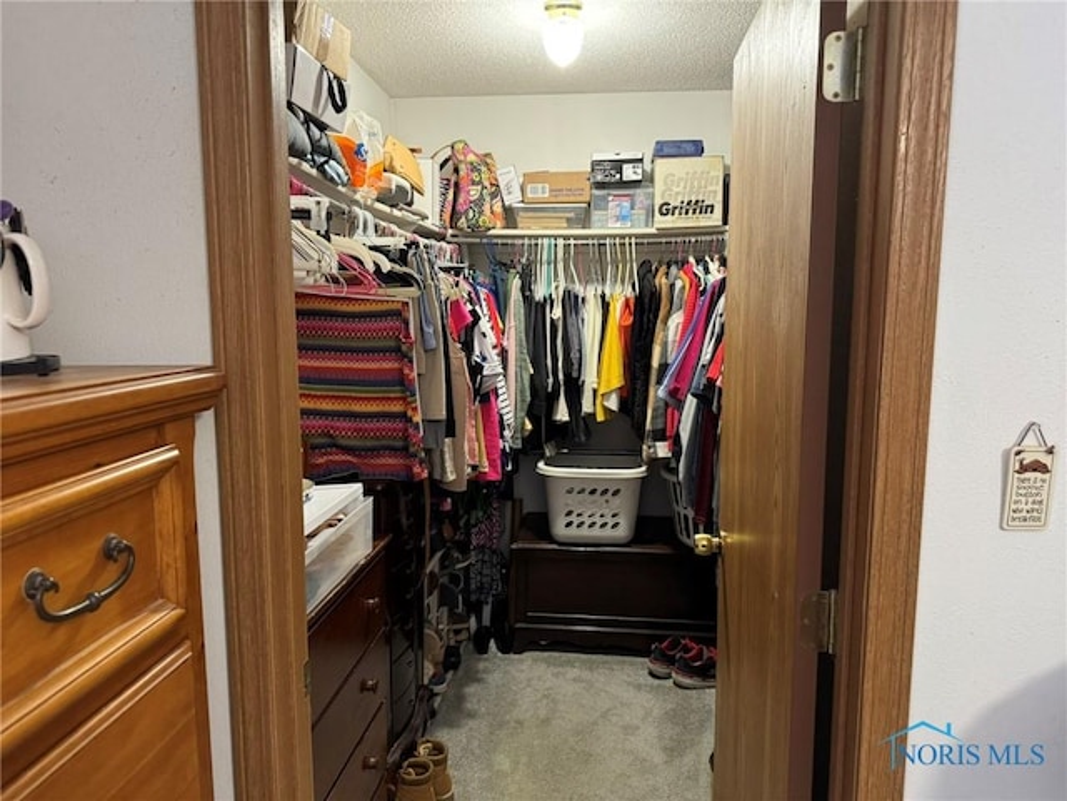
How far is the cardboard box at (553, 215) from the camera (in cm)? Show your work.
Opposite edges: (509, 216), (588, 218)
True size ≈ 36.3 cm
Size in pixels = √((588 − 509)² + (218 − 216)²) = 79 px
Focal length ≈ 720 px
Depth = focal length × true size / size in pixels = 720 × 36.3 / 79 = 330.8 cm
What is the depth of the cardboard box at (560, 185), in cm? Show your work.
Opposite edges: (521, 187), (591, 187)
True size ≈ 31.5 cm
Size in pixels = 591 − 521 = 70 px
Depth = focal length × true size / size in pixels = 720 × 31.5 / 70 = 324.0 cm
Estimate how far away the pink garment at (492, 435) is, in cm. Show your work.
Opposite edges: (489, 391), (492, 482)
True size ≈ 32.0 cm
Size in pixels = √((492 − 489)² + (482 − 391)²) = 91 px
Depth = focal length × true size / size in pixels = 720 × 32.0 / 91 = 253.2 cm
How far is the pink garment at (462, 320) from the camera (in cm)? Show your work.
Opposite edges: (460, 297), (460, 342)
True size ≈ 14.9 cm
Size in pixels = 342 − 297 = 45 px
Depth = focal length × true size / size in pixels = 720 × 14.9 / 45 = 238.4 cm
